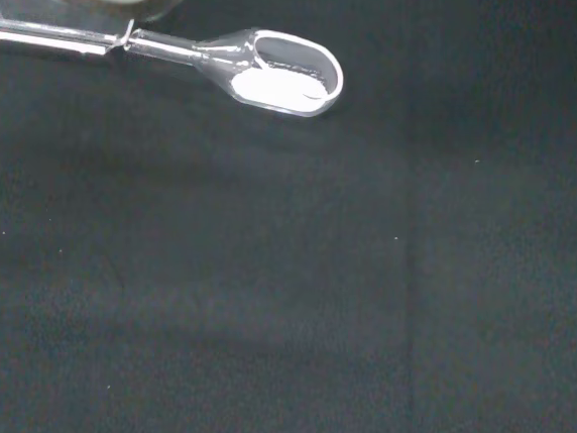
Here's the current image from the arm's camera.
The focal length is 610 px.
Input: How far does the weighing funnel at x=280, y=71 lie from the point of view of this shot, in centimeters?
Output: It's about 29 centimeters away.
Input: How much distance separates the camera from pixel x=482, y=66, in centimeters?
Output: I'd say 33 centimeters.
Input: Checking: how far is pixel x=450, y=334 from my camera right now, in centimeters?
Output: It's roughly 26 centimeters from the lens.
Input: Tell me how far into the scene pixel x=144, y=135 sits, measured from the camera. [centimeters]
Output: That's 29 centimeters.
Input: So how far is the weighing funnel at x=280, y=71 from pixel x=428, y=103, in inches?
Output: Around 3 inches, point to point.
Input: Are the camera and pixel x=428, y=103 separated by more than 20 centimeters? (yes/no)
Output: yes
